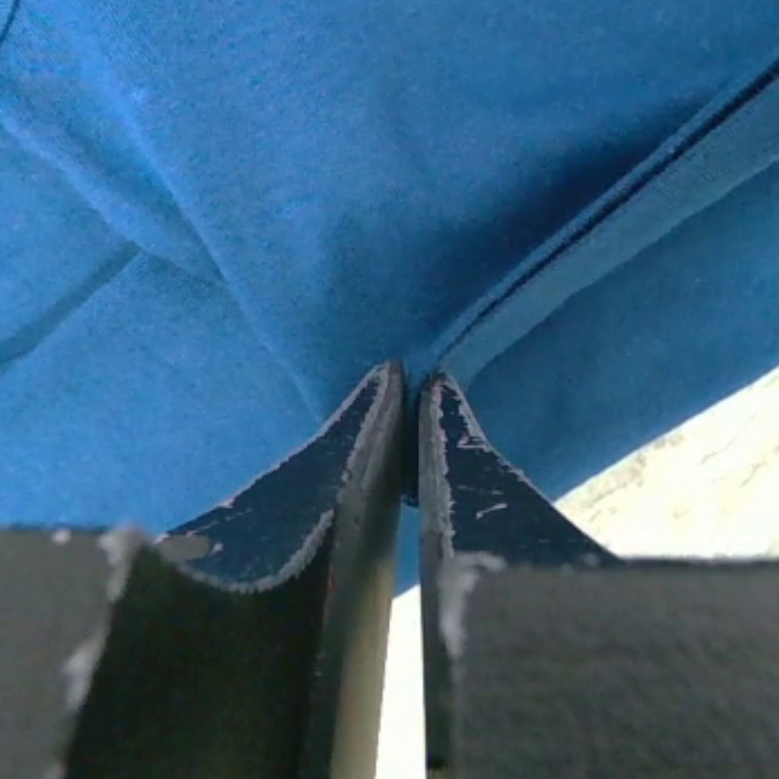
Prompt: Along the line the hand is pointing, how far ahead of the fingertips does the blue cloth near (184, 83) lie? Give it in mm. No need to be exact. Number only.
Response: 39

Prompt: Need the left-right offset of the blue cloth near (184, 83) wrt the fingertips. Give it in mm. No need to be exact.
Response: 39 left

